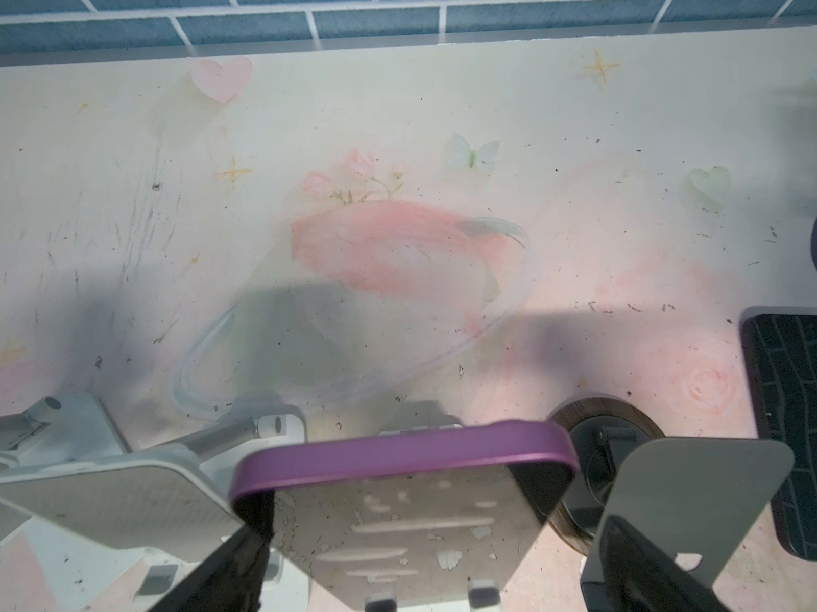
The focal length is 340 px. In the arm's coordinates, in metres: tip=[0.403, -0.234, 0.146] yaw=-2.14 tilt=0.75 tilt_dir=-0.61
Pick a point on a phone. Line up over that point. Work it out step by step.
Phone: pixel (405, 451)
Going straight down, the gripper lands at: (434, 522)
Gap right in the picture ~ -0.007 m
Gap up in the picture ~ 0.019 m
Picture right, in the arm's axes = (cos(yaw), sin(yaw)) = (cos(-2.14), sin(-2.14)) = (-0.539, -0.842)
Picture up, in the arm's axes = (-sin(yaw), cos(yaw)) = (0.842, -0.539)
Move = gap right * picture right + gap up * picture up = -0.007 * (-0.539, -0.842) + 0.019 * (0.842, -0.539) = (0.020, -0.004) m
Goal = tip + move = (0.403, -0.234) + (0.020, -0.004) = (0.423, -0.238) m
Length of the move = sqrt(0.020**2 + (-0.004)**2) = 0.02040 m
Lined up before moving (within 0.02 m)? 0.02040 >= 0.02, so no
